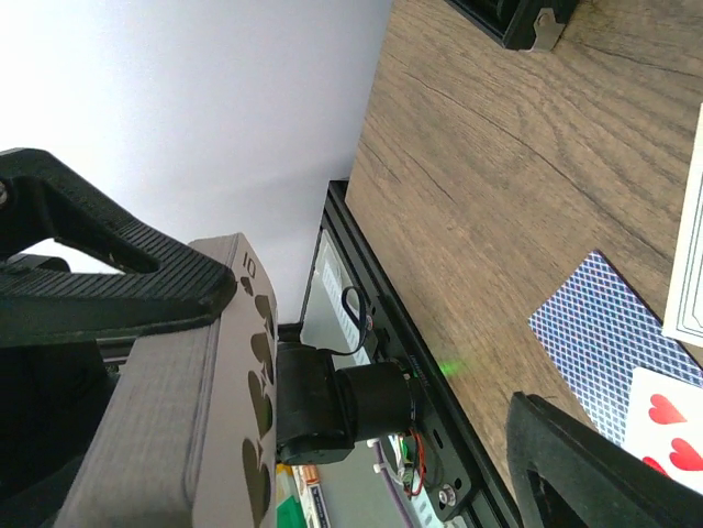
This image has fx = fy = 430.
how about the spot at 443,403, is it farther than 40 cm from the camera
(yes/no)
no
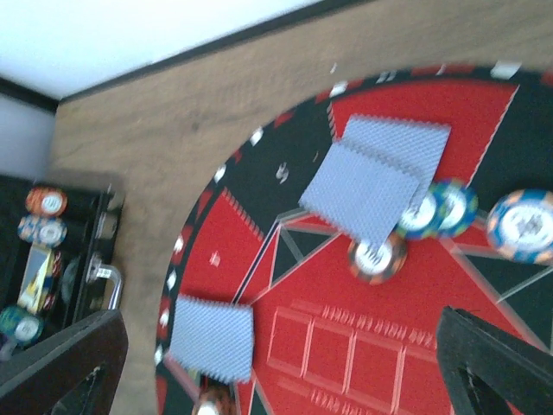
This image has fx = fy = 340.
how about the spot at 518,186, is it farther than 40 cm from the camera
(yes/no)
no
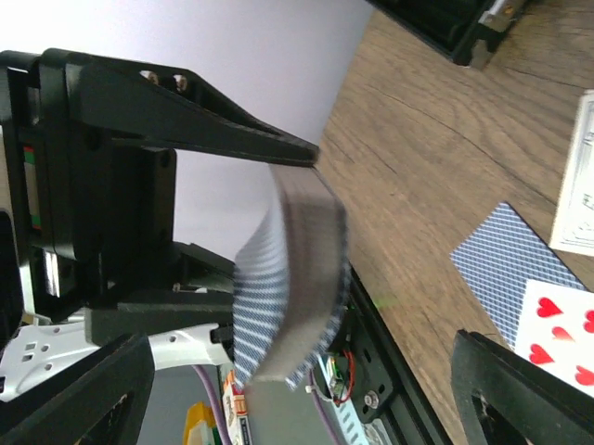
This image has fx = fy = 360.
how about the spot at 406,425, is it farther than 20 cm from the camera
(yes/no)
yes
